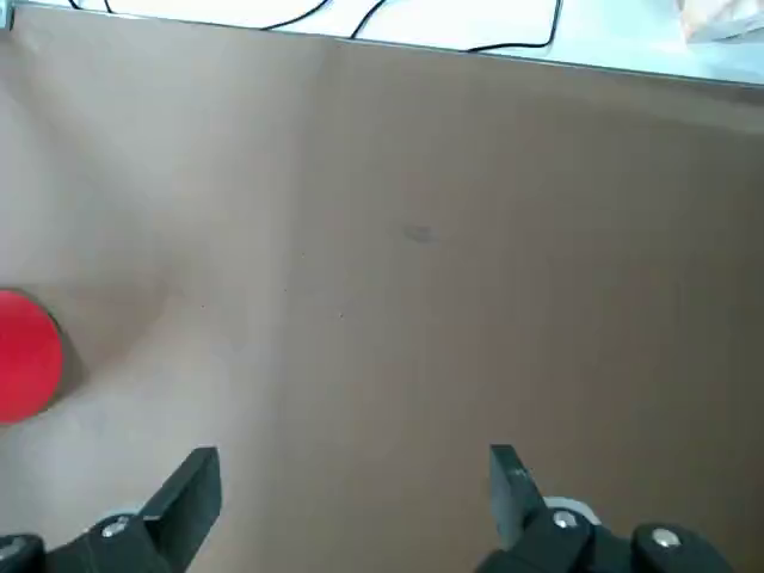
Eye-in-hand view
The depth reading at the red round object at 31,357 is 56.6 centimetres.
